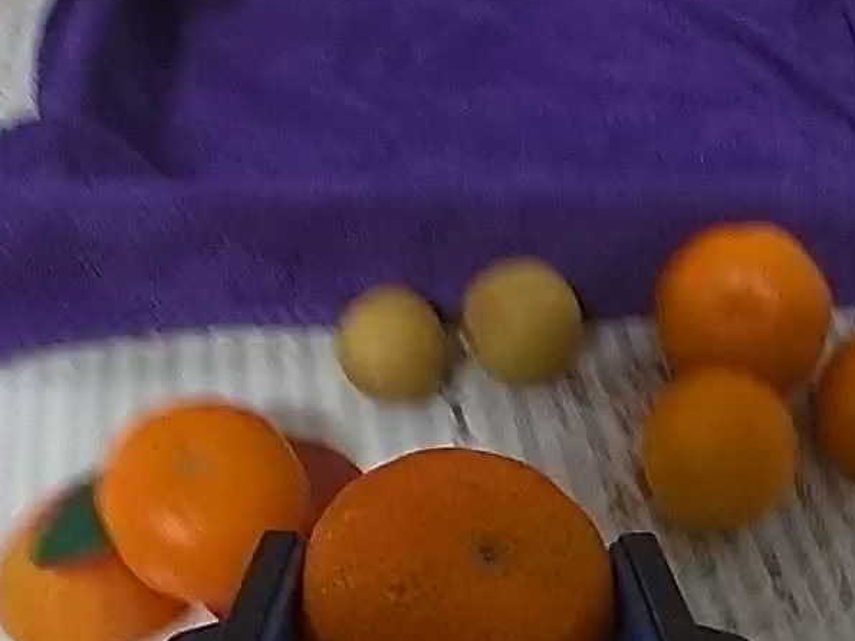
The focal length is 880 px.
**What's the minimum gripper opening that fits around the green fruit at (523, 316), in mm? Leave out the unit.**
27

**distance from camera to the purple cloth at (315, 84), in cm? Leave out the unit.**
26.3

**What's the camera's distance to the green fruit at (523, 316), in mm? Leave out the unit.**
193

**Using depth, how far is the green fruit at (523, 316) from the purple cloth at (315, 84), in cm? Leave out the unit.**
11.8

